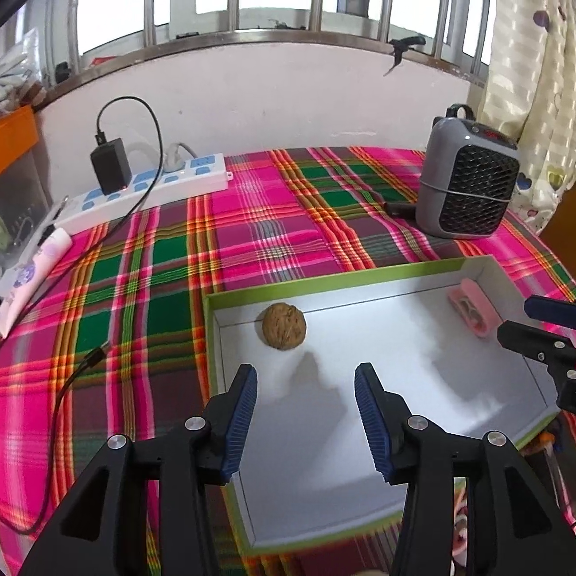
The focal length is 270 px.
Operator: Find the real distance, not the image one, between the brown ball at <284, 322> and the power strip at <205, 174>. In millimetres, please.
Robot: 232
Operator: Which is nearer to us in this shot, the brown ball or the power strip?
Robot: brown ball
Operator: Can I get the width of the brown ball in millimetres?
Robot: 27
